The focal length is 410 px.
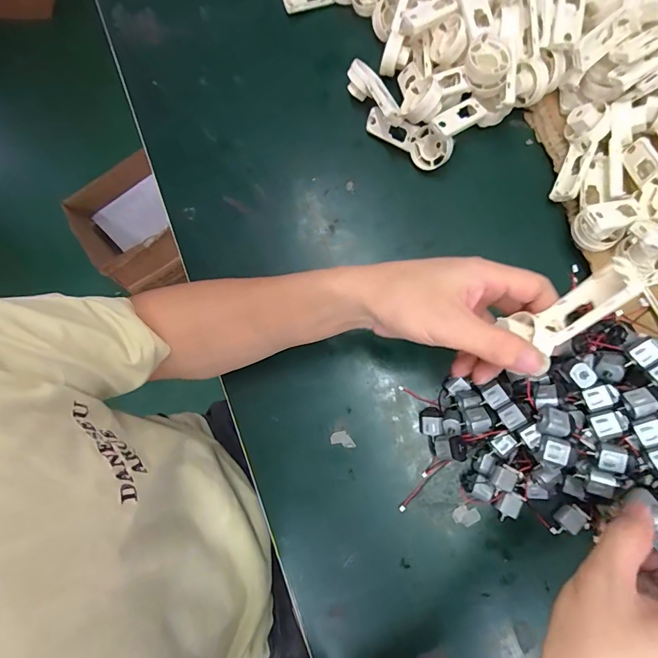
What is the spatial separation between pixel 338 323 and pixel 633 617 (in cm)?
23.6

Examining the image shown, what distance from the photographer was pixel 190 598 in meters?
0.318

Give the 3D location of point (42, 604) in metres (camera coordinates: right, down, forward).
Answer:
(-0.130, 0.125, 0.186)

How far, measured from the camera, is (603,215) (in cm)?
32.4

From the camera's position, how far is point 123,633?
231 mm

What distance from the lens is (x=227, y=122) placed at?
460mm

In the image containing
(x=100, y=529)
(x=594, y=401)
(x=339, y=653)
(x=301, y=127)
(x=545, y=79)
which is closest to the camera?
(x=100, y=529)

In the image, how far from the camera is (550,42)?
1.242 ft

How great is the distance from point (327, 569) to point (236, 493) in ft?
0.393

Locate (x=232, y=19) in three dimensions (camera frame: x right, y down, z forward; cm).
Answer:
(-11.5, -36.8, 48.5)

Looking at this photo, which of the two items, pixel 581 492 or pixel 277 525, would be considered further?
pixel 277 525

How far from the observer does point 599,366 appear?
32.2cm

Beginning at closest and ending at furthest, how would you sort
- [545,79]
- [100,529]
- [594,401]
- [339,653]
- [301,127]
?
[100,529] → [594,401] → [339,653] → [545,79] → [301,127]

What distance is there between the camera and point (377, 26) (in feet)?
1.446

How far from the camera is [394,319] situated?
0.259m

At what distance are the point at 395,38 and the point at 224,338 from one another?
35.1cm

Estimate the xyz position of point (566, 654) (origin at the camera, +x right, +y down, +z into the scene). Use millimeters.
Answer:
(129, 176, 220)

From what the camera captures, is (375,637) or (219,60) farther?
(219,60)

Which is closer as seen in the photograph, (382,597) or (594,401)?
(594,401)

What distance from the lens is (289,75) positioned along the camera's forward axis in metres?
0.463

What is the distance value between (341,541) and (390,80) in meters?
0.471

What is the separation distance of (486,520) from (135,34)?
2.194 ft

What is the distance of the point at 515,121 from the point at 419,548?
42.6 cm
